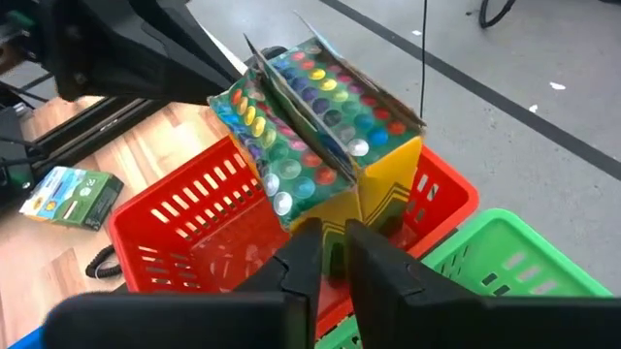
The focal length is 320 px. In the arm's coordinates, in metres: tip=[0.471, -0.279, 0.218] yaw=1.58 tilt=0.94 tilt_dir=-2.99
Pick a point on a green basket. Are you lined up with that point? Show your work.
Green basket: at (497, 257)
Spot straight below the gripper: (338, 229)
Offset right in the picture ~ 0.068 m
Offset up in the picture ~ 0.003 m
Picture right, in the arm's axes = (cos(yaw), sin(yaw)) = (cos(1.58), sin(1.58)) = (-0.009, 1.000)
Picture up, in the arm's axes = (-sin(yaw), cos(yaw)) = (-1.000, -0.009)
Move = offset right * picture right + offset up * picture up = 0.068 * (-0.009, 1.000) + 0.003 * (-1.000, -0.009) = (-0.004, 0.068) m
New position = tip + move = (0.471, -0.279) + (-0.004, 0.068) = (0.467, -0.211) m
Distance to move = sqrt((-0.004)**2 + 0.068**2) = 0.068 m
Lined up (within 0.02 m)? 0.068 >= 0.02, so no
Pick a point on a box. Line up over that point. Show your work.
Box: at (74, 195)
Spot straight below the gripper: (338, 229)
Offset right in the picture ~ -0.350 m
Offset up in the picture ~ 0.147 m
Picture right, in the arm's axes = (cos(yaw), sin(yaw)) = (cos(1.58), sin(1.58)) = (-0.009, 1.000)
Picture up, in the arm's axes = (-sin(yaw), cos(yaw)) = (-1.000, -0.009)
Move = offset right * picture right + offset up * picture up = -0.350 * (-0.009, 1.000) + 0.147 * (-1.000, -0.009) = (-0.144, -0.351) m
New position = tip + move = (0.471, -0.279) + (-0.144, -0.351) = (0.327, -0.630) m
Distance to move = sqrt((-0.144)**2 + (-0.351)**2) = 0.379 m
Lined up before moving (within 0.02 m)? 0.379 >= 0.02, so no
